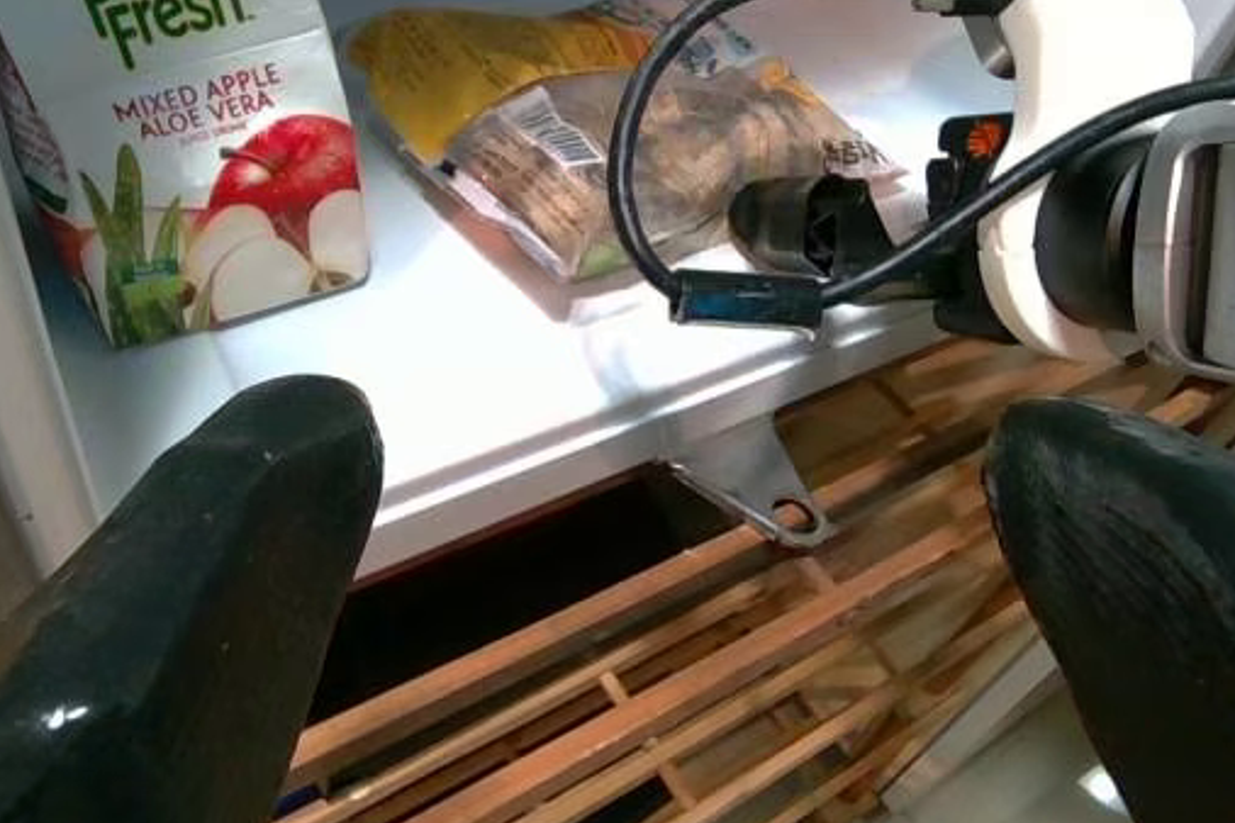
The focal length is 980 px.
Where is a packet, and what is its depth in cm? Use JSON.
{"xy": [157, 49], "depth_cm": 21.1}
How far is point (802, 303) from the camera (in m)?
0.220
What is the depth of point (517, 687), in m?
0.249
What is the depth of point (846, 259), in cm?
26.5
